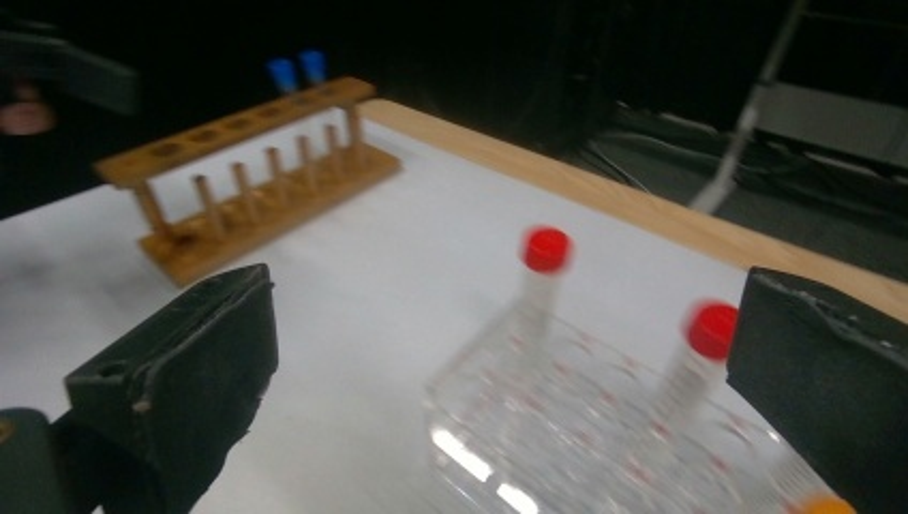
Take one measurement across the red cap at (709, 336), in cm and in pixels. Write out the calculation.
True span: about 1.9 cm
Edges: (706, 356), (715, 303)
Apparent span = sqrt((715 - 706)^2 + (356 - 303)^2) = 54 px
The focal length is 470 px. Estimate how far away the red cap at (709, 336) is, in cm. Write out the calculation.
Distance = focal length * true span / apparent span = 470 * 1.9 / 54 = 16.5 cm
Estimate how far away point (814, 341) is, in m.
0.071
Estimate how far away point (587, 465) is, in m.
0.184
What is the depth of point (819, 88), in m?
1.419
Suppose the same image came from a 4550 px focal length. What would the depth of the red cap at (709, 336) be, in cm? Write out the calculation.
Distance = focal length * true span / apparent span = 4550 * 1.9 / 54 = 160.1 cm
